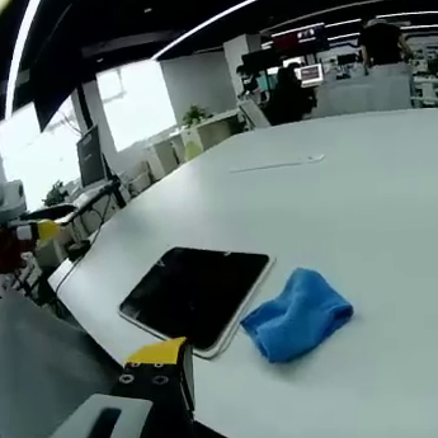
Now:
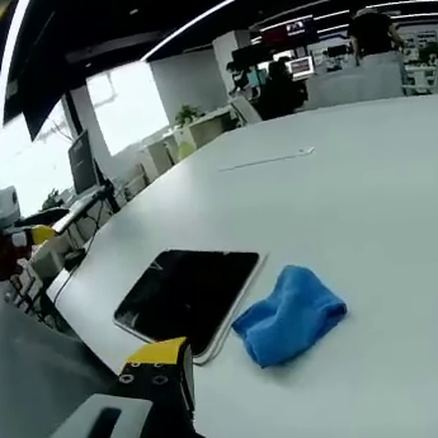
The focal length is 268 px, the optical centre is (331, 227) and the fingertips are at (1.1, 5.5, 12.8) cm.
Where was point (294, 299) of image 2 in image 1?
[303, 300]
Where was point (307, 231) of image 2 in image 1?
[316, 236]
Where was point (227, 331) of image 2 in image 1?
[236, 328]
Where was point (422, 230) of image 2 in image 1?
[427, 240]
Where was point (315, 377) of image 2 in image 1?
[321, 375]
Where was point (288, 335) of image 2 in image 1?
[294, 335]
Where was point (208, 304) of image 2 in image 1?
[214, 302]
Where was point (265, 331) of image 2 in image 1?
[275, 330]
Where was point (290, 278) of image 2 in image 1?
[299, 281]
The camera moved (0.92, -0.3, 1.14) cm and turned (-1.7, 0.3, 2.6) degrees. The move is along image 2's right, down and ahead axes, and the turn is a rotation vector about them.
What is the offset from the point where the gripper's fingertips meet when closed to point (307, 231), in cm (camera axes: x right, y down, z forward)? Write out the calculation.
In image 1: (316, 236)
Lens distortion: small
Corrected for the turn = (316, 236) rotated by (1.7, -0.3, -2.6) degrees = (315, 229)
Shift in x = 315 − 307 = 8 px, too small to triangulate
Estimated depth ≈ 36.1 cm
Right of the camera = (x − centre x) × depth ÷ focal length = (307 − 331) × 36.1 ÷ 268 = -3.2 cm
Down from the camera = (y − centre y) × depth ÷ focal length = (231 − 227) × 36.1 ÷ 268 = 0.5 cm
From the fingertips = (right, down, depth) − fingertips = (-3.2, 0.5, 36.1) − (1.1, 5.5, 12.8) = (-4.3, -5.0, 23.3) cm
Between the fingers? no
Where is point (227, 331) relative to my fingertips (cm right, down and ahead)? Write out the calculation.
In image 1: (236, 328)
Lens distortion: too large to triangulate
Estimated depth ≈ 24.6 cm
Right of the camera ≈ -10.6 cm
Down from the camera ≈ 10.8 cm
From the fingertips = (right, down, depth) − fingertips = (-10.6, 10.8, 24.6) − (1.1, 5.5, 12.8) = (-11.7, 5.3, 11.8) cm
Between the fingers? no
